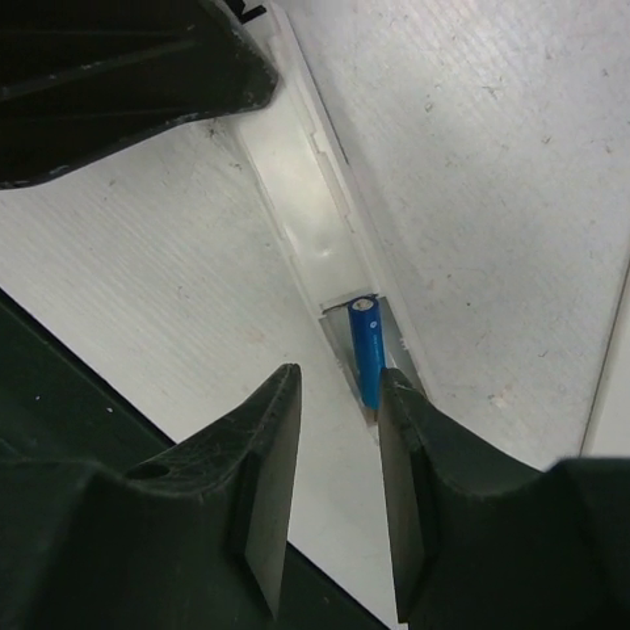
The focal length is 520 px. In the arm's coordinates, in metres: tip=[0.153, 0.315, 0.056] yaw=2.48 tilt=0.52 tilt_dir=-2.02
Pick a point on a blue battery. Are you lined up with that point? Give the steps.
Blue battery: pixel (364, 311)
Where the gripper would land: (348, 341)
Gap right in the image ≈ 0.006 m
Gap up in the image ≈ 0.012 m
Image right, in the arm's axes = (cos(yaw), sin(yaw)) = (cos(2.48), sin(2.48)) = (-0.789, 0.614)
Image up, in the arm's axes = (-sin(yaw), cos(yaw)) = (-0.614, -0.789)
Move = gap right * image right + gap up * image up = 0.006 * (-0.789, 0.614) + 0.012 * (-0.614, -0.789) = (-0.012, -0.006) m
Target = tip + move = (0.153, 0.315) + (-0.012, -0.006) = (0.141, 0.309) m
Distance to move = sqrt((-0.012)^2 + (-0.006)^2) = 0.013 m
Lined up (within 0.02 m)? 0.013 < 0.02, so yes
